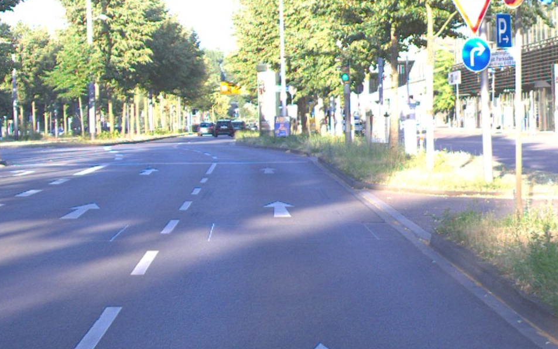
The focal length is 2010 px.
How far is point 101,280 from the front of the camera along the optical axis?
1827 centimetres

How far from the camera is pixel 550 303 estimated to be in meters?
14.2

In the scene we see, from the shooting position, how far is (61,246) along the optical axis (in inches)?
882

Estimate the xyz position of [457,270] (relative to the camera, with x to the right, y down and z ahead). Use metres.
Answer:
(1.69, 0.90, 18.91)

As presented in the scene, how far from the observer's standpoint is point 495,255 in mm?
18588

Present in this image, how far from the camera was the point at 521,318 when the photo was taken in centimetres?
1472

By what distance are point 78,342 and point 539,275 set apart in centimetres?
386

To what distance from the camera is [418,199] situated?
31.9m

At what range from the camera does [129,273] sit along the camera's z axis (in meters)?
18.8

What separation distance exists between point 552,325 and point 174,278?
5073 millimetres

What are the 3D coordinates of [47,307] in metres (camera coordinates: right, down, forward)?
(-1.80, 1.02, 15.76)

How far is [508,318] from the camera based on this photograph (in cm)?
1458

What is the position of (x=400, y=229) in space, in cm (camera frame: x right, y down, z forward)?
(154, 69, 2535)

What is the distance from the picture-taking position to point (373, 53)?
186 feet
